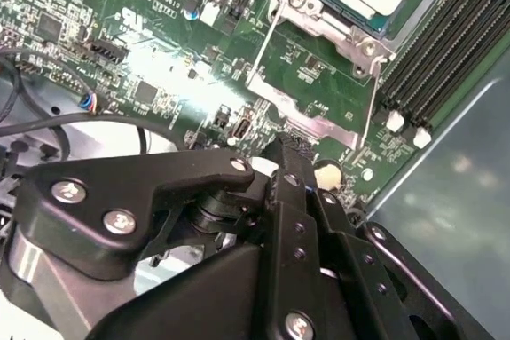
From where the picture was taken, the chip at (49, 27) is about 19 cm away.
